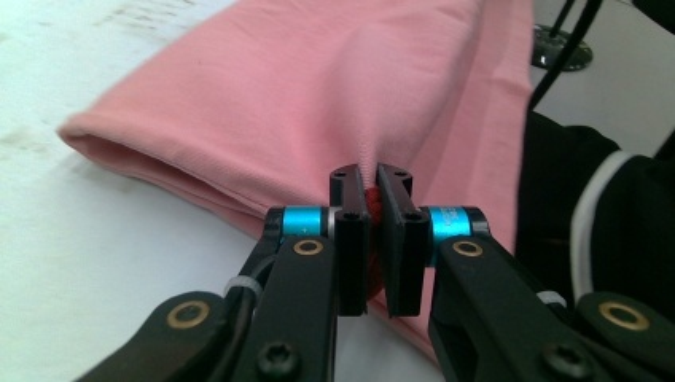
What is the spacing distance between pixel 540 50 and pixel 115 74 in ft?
5.388

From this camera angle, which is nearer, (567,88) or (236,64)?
(236,64)

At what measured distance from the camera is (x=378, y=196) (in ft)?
0.340

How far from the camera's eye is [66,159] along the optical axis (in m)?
0.156

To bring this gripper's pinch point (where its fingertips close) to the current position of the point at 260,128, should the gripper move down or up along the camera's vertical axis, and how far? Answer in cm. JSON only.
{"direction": "up", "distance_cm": 3.7}

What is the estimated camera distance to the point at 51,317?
0.113 metres

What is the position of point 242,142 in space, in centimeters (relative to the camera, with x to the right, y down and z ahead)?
(-4.1, -2.1, 14.8)

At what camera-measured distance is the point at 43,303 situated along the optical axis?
115 millimetres

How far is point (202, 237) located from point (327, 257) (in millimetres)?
82

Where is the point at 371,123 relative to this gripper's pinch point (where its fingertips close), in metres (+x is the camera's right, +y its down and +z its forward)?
(0.004, -0.035, 0.027)

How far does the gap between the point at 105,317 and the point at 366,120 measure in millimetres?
117

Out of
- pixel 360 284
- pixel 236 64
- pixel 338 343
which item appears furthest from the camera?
pixel 236 64

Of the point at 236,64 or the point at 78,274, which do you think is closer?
the point at 78,274

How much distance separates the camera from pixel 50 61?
0.204 meters

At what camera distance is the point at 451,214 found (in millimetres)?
86

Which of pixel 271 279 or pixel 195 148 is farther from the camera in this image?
pixel 195 148

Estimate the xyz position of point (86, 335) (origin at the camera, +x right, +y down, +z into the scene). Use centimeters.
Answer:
(-8.1, 4.6, 11.0)

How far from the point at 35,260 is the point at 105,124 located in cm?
5.5

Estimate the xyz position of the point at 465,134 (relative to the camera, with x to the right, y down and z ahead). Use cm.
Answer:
(6.7, -3.0, 18.2)

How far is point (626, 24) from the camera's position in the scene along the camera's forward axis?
1757 millimetres

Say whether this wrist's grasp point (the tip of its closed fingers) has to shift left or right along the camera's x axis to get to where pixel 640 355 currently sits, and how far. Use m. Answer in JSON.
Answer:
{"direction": "right", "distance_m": 0.035}

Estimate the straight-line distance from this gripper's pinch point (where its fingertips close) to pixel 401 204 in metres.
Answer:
0.028

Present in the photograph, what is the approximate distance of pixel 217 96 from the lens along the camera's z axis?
17.0 cm

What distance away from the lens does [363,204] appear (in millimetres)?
87

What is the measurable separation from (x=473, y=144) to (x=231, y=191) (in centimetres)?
12.5

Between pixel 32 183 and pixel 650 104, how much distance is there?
5.970 feet

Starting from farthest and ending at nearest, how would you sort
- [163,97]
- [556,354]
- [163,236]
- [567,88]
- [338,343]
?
[567,88] > [163,97] > [163,236] > [338,343] > [556,354]
